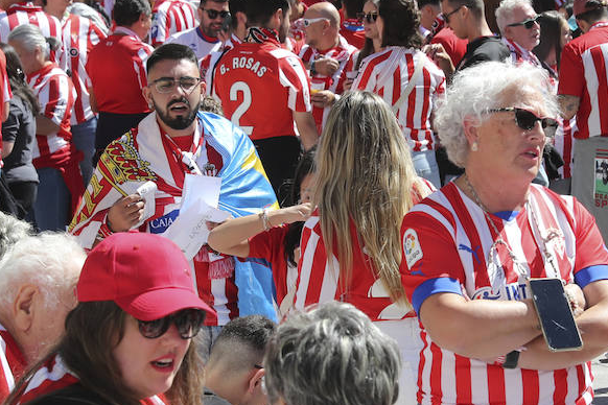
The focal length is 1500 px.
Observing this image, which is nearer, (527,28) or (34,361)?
(34,361)

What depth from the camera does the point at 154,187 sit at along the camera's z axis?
5852 millimetres

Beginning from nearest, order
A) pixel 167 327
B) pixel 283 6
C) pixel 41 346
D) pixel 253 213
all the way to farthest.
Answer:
pixel 167 327, pixel 41 346, pixel 253 213, pixel 283 6

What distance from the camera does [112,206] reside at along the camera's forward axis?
586 cm

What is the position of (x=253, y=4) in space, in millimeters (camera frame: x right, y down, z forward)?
(-301, -1192, 9101)

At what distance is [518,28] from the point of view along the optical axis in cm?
982

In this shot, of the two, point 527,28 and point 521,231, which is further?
point 527,28

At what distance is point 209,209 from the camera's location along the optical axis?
19.1ft

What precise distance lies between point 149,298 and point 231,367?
3.72ft

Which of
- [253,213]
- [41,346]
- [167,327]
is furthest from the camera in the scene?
[253,213]

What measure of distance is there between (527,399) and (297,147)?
5.80 m

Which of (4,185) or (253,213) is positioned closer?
(253,213)

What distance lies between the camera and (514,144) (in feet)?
12.6

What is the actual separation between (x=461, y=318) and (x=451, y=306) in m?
0.04

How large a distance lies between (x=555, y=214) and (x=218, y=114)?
10.9ft

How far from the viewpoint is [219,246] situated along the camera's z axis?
5.81 m

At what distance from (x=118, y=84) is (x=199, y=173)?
14.5ft

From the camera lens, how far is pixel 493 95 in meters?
3.87

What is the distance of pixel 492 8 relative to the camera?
501 inches

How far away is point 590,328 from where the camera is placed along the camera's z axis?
12.2 feet

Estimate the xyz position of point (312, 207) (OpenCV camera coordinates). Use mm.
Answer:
(31, 16, 5048)

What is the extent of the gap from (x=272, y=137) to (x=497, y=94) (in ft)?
18.0

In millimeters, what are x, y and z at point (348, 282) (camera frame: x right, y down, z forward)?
(148, 265, 4974)
